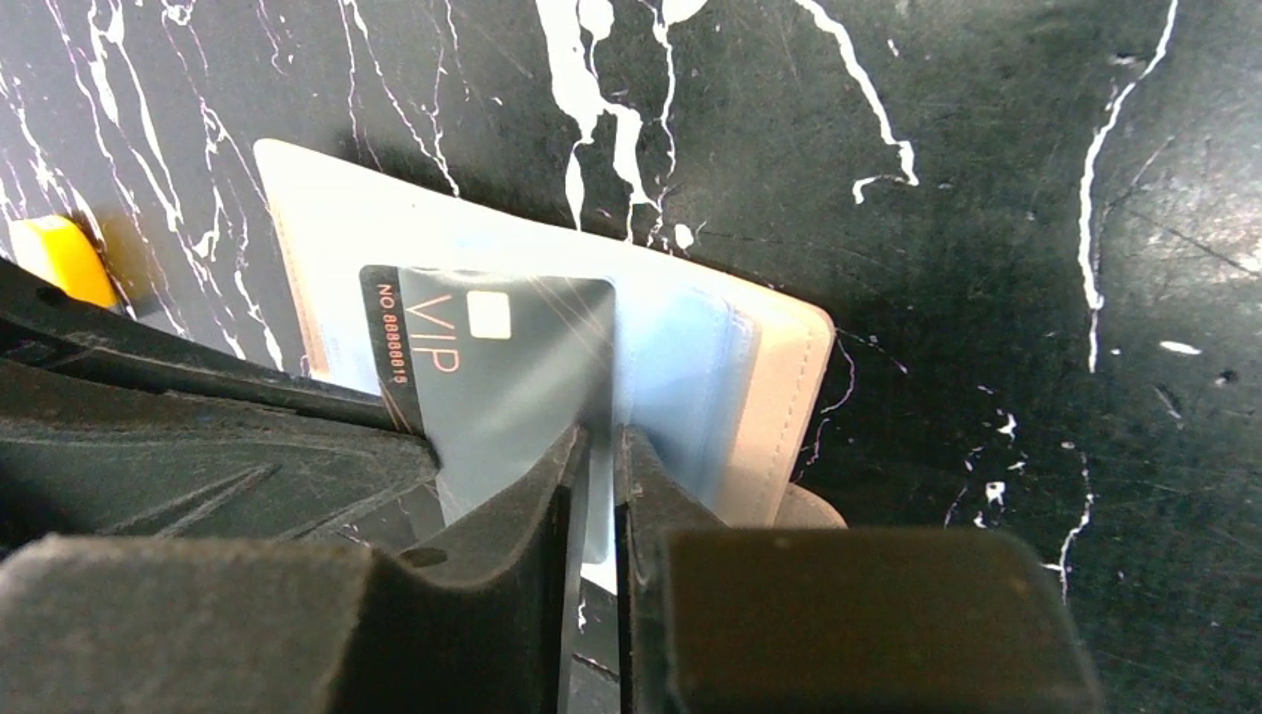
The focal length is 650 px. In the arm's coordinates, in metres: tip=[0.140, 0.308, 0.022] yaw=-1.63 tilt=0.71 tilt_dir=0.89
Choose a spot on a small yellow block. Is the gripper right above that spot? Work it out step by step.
Small yellow block: pixel (54, 253)
Going straight down, the gripper lands at: (601, 437)
Gap right in the picture ≈ -0.307 m
Gap up in the picture ≈ -0.008 m (measured parallel to the ground, though from here the point appears above the landing spot)
Picture right, in the arm's axes = (cos(yaw), sin(yaw)) = (cos(-1.63), sin(-1.63)) = (-0.059, -0.998)
Picture up, in the arm's axes = (-sin(yaw), cos(yaw)) = (0.998, -0.059)
Move = gap right * picture right + gap up * picture up = -0.307 * (-0.059, -0.998) + (-0.008) * (0.998, -0.059) = (0.010, 0.307) m
New position = tip + move = (0.140, 0.308) + (0.010, 0.307) = (0.150, 0.615) m
Distance to move = sqrt(0.010^2 + 0.307^2) = 0.307 m
Lined up (within 0.02 m)? 0.307 >= 0.02, so no
